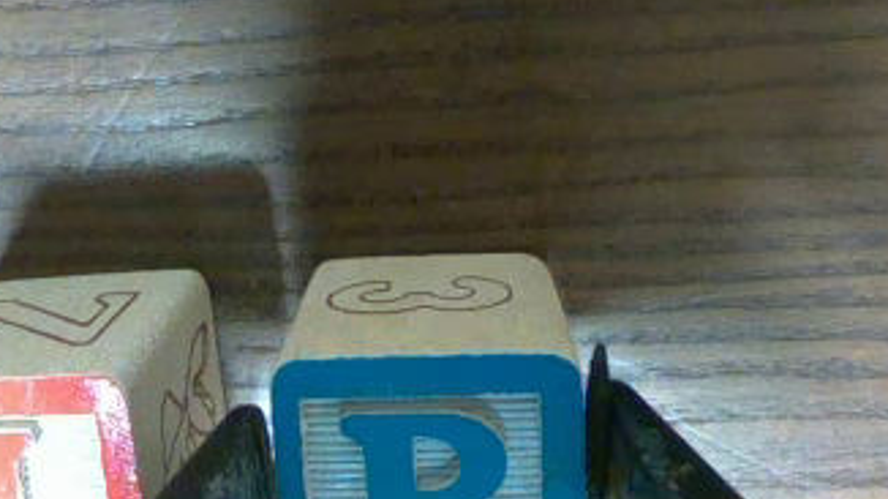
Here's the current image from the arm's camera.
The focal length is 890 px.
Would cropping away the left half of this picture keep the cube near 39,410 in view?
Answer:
No.
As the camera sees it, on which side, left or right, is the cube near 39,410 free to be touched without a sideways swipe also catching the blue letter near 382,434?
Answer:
Left.
